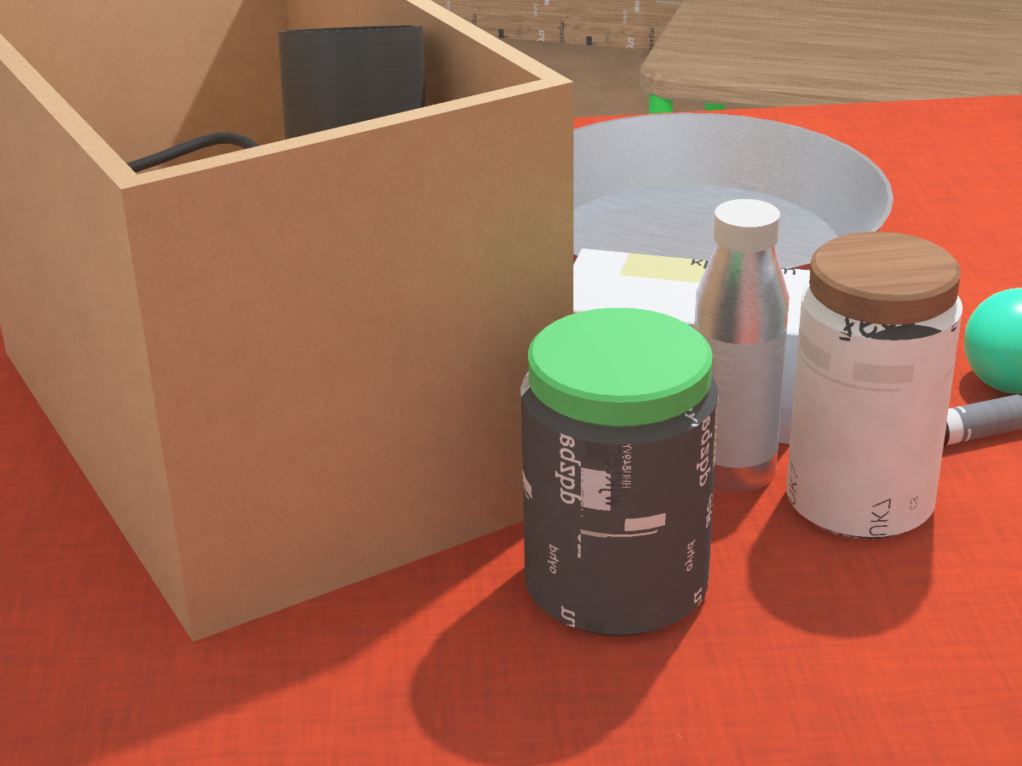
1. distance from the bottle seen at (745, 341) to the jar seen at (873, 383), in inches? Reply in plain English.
The distance of the bottle seen at (745, 341) from the jar seen at (873, 383) is about 2.7 in.
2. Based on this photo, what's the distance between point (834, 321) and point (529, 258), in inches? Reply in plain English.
The distance of point (834, 321) from point (529, 258) is about 5.4 in.
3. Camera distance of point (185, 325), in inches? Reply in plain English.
Point (185, 325) lies at roughly 25.8 in from the camera.
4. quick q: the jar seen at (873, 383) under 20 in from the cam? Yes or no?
No
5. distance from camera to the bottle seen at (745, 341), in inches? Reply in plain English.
From where the picture was taken, the bottle seen at (745, 341) is about 30.4 in away.
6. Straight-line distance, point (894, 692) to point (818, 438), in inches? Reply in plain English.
The distance of point (894, 692) from point (818, 438) is about 5.0 in.
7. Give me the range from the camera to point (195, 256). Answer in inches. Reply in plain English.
The camera is separated from point (195, 256) by 25.3 in.
